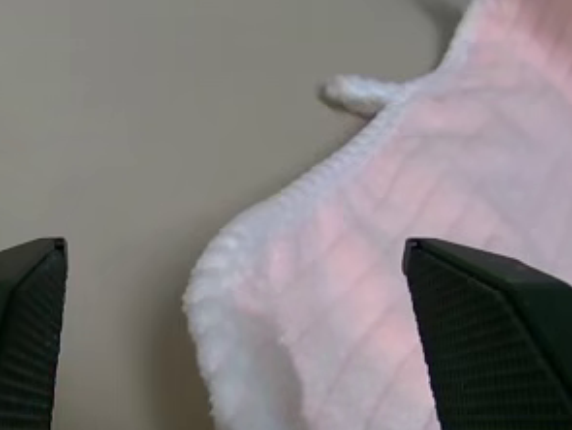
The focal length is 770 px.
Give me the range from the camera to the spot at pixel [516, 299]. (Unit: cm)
8.1

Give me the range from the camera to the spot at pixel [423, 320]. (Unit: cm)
10.5

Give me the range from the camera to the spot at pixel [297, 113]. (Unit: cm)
31.7

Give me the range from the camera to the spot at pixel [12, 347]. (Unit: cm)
7.1

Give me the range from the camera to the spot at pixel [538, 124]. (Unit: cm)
36.5

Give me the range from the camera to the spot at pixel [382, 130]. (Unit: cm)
29.4

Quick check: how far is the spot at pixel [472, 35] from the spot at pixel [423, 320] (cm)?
32.7

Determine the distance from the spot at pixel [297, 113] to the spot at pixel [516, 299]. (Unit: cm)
24.2

